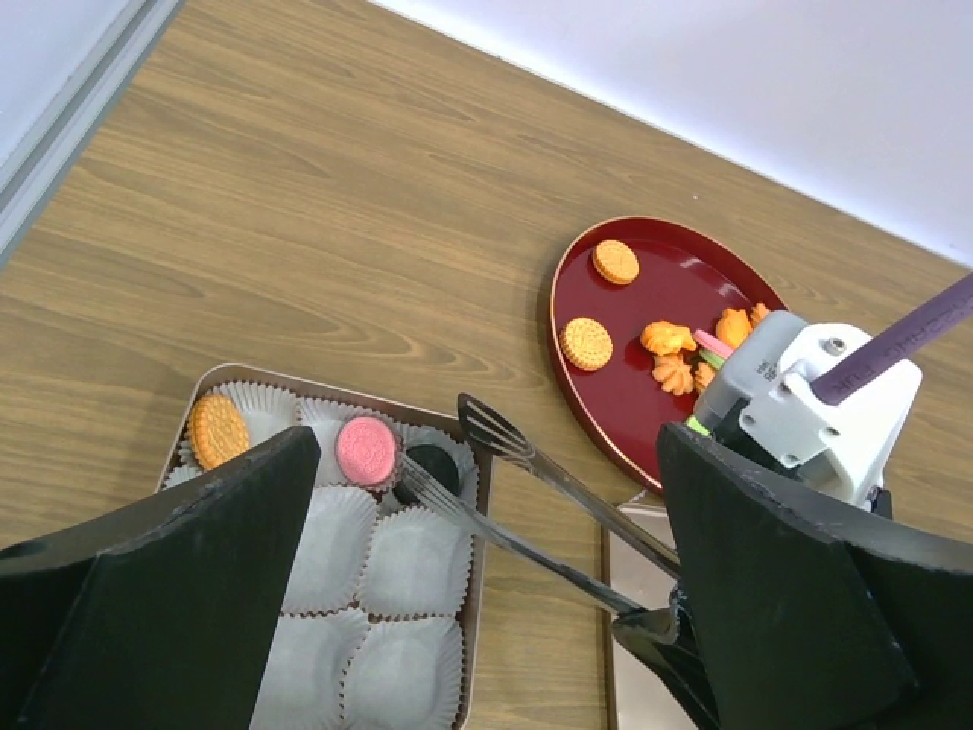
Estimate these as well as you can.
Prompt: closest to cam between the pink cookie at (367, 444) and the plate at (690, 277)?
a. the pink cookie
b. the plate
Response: a

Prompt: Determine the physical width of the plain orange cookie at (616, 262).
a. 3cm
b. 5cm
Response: b

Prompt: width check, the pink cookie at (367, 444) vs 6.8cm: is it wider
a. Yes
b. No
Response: b

